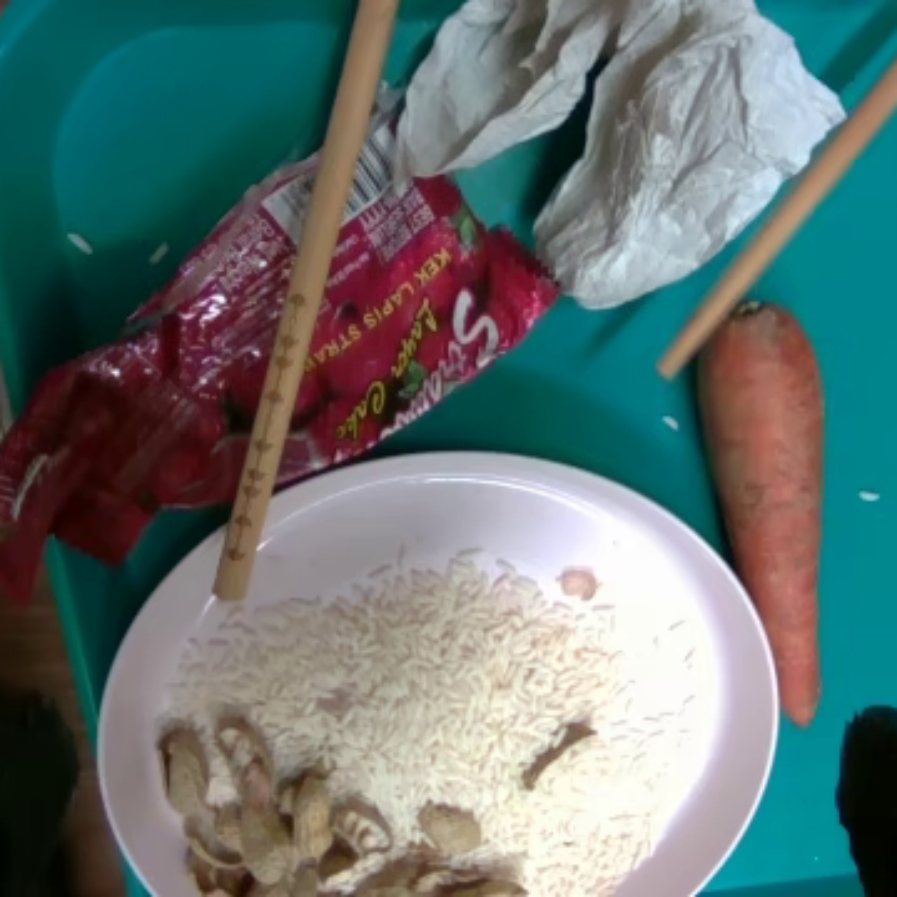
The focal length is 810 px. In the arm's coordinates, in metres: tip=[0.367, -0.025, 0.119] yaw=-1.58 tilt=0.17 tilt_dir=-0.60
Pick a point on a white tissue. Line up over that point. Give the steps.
White tissue: pixel (713, 113)
Spot straight below the gripper: (413, 462)
Error right in the image ≈ 0.049 m
Error up in the image ≈ 0.074 m
Image right, in the arm's axes = (cos(yaw), sin(yaw)) = (cos(-1.58), sin(-1.58)) = (-0.009, -1.000)
Image up, in the arm's axes = (-sin(yaw), cos(yaw)) = (1.000, -0.009)
Move = error right * image right + error up * image up = 0.049 * (-0.009, -1.000) + 0.074 * (1.000, -0.009) = (0.074, -0.050) m
Target = tip + move = (0.367, -0.025) + (0.074, -0.050) = (0.441, -0.075) m
Length of the move = sqrt(0.074^2 + (-0.050)^2) = 0.089 m
Lined up before moving (within 0.02 m)? 0.089 >= 0.02, so no
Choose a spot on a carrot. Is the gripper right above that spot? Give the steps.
Carrot: pixel (763, 412)
Spot straight below the gripper: (413, 462)
Error right in the image ≈ 0.083 m
Error up in the image ≈ 0.012 m
Image right, in the arm's axes = (cos(yaw), sin(yaw)) = (cos(-1.58), sin(-1.58)) = (-0.009, -1.000)
Image up, in the arm's axes = (-sin(yaw), cos(yaw)) = (1.000, -0.009)
Move = error right * image right + error up * image up = 0.083 * (-0.009, -1.000) + 0.012 * (1.000, -0.009) = (0.011, -0.083) m
Target = tip + move = (0.367, -0.025) + (0.011, -0.083) = (0.378, -0.108) m
Length of the move = sqrt(0.011^2 + (-0.083)^2) = 0.084 m
Lined up (within 0.02 m)? 0.084 >= 0.02, so no
